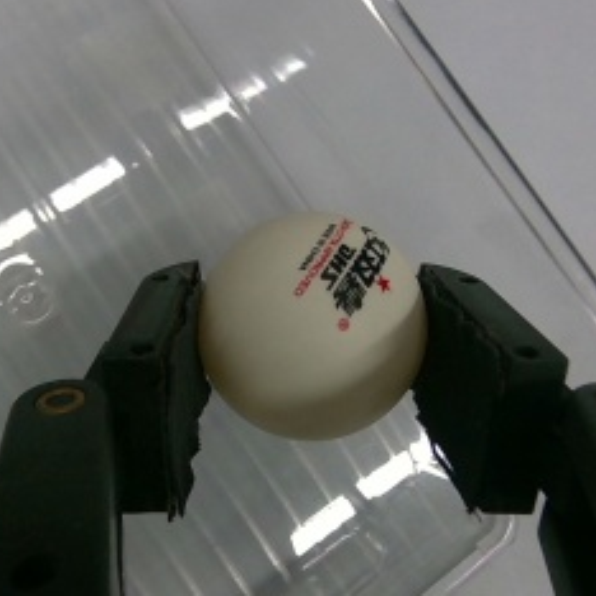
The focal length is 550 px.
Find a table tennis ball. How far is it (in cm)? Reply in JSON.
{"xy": [312, 327], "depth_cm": 8.1}
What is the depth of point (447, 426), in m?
0.079
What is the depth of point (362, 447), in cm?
14.9
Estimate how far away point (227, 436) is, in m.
0.146
